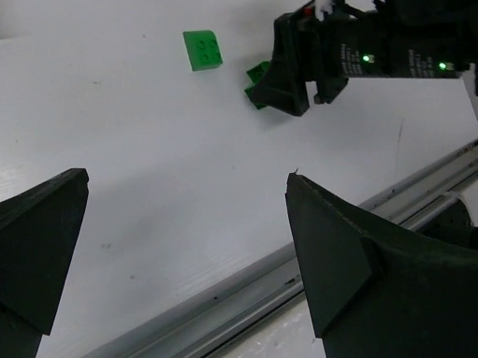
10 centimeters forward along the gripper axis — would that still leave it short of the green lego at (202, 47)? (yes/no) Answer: yes
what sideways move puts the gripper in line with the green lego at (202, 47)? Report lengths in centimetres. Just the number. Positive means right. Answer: +0.7
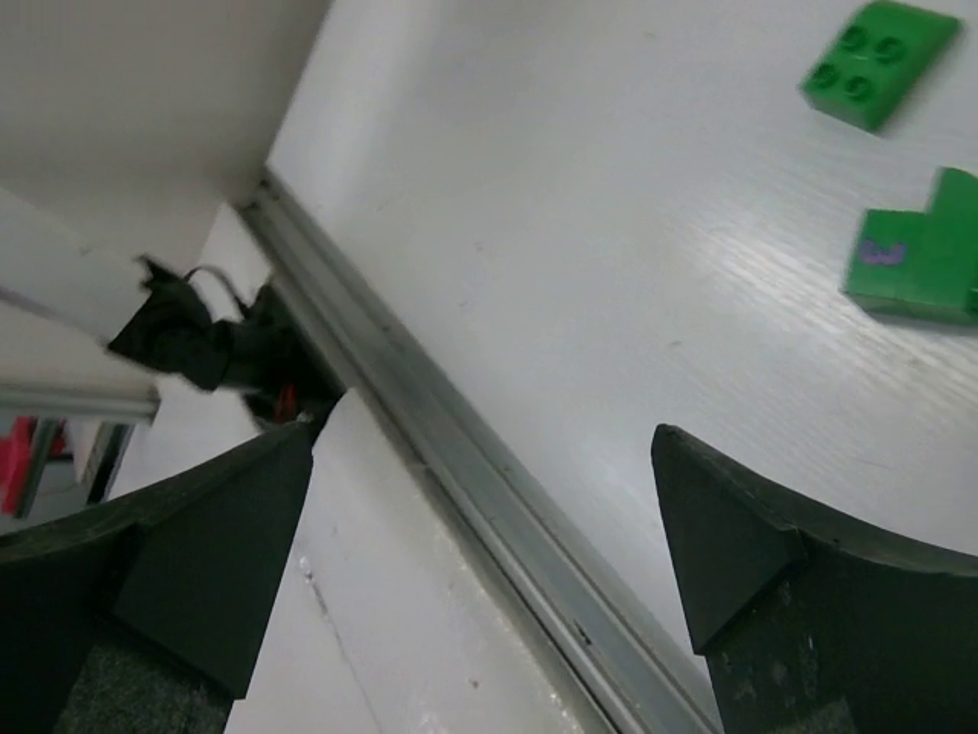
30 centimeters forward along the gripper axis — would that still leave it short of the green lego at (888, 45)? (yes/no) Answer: no
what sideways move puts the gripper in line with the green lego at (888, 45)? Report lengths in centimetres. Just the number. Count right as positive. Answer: +15.5
